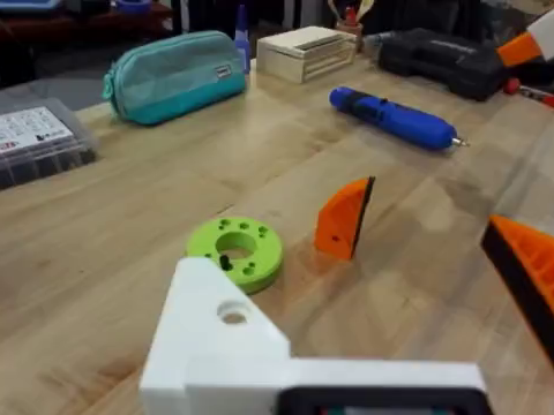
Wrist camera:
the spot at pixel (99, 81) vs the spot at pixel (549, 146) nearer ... spot at pixel (549, 146)
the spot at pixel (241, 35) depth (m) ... 0.764
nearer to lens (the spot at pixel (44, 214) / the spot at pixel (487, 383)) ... spot at pixel (487, 383)
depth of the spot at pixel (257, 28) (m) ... 3.253
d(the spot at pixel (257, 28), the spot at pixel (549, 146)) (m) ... 2.959
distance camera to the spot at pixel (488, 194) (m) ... 0.531
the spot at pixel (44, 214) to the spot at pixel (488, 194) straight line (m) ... 0.519
